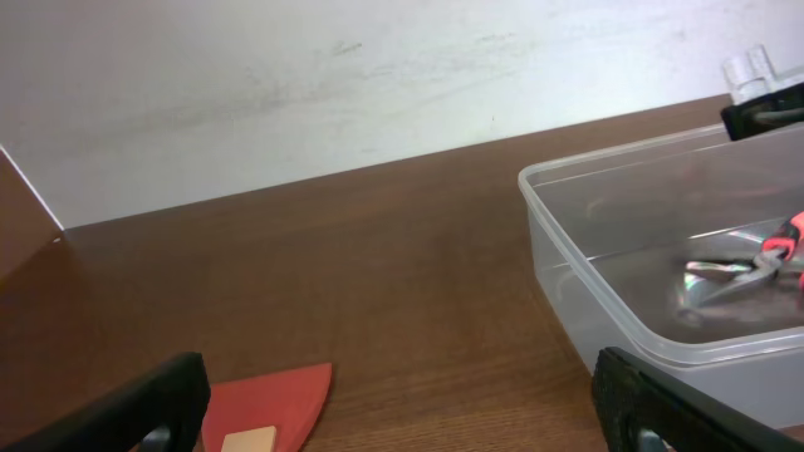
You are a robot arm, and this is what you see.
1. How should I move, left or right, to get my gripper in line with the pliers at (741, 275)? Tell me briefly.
The pliers at (741, 275)? right.
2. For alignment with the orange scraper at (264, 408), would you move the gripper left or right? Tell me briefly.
Left, no doubt.
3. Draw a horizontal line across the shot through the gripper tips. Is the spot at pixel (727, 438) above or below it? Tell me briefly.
The spot at pixel (727, 438) appears below the gripper tips in the shot.
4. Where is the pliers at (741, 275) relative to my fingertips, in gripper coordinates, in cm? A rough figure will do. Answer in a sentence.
In gripper coordinates, the offset from the fingertips to the pliers at (741, 275) is 26 cm to the right, 10 cm down and 19 cm forward.
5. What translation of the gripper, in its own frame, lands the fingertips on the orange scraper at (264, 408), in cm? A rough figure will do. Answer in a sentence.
It's 10 cm to the left, 16 cm down and 13 cm forward.
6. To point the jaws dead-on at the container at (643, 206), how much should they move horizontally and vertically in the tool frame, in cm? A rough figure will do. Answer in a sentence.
In the gripper's frame, pointing the fingers straight at the container at (643, 206) calls for a shift of 20 cm to the right and 6 cm down.
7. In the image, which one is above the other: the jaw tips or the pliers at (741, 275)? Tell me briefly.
The pliers at (741, 275) appears above the jaw tips in the image.
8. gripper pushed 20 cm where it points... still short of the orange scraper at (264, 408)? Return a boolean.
false
